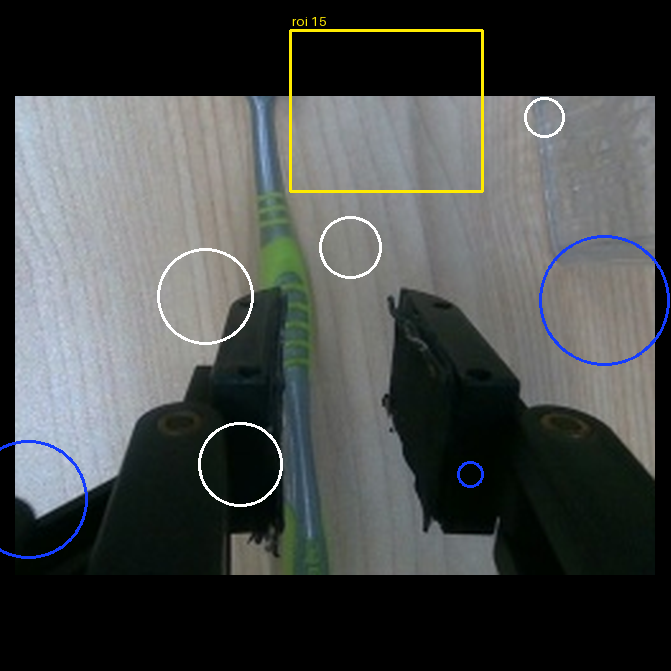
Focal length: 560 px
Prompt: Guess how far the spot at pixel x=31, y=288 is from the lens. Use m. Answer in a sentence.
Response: The spot at pixel x=31, y=288 has a depth from the camera of 0.137m.

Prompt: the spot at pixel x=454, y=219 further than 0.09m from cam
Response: Yes.

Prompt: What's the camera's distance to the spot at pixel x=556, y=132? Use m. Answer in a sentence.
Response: The image puts the spot at pixel x=556, y=132 at a depth of 0.155m.

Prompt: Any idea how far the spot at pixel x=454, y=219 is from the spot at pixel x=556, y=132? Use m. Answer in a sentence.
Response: The distance of the spot at pixel x=454, y=219 from the spot at pixel x=556, y=132 is about 0.035m.

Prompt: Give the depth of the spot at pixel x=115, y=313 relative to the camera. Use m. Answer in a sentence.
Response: Along the camera's viewing axis, the spot at pixel x=115, y=313 is 0.142m out.

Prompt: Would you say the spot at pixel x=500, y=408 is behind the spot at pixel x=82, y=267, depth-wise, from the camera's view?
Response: No.

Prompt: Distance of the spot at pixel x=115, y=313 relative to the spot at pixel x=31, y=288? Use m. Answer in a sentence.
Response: The 3D distance between the spot at pixel x=31, y=288 and the spot at pixel x=115, y=313 comes to 0.022m.

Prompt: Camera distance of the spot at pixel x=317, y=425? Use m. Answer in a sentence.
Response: From the viewpoint of this photo, the spot at pixel x=317, y=425 is 0.158m away.

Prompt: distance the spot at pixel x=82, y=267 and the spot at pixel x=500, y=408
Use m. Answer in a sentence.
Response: The Euclidean distance from the spot at pixel x=82, y=267 to the spot at pixel x=500, y=408 measures 0.111m.

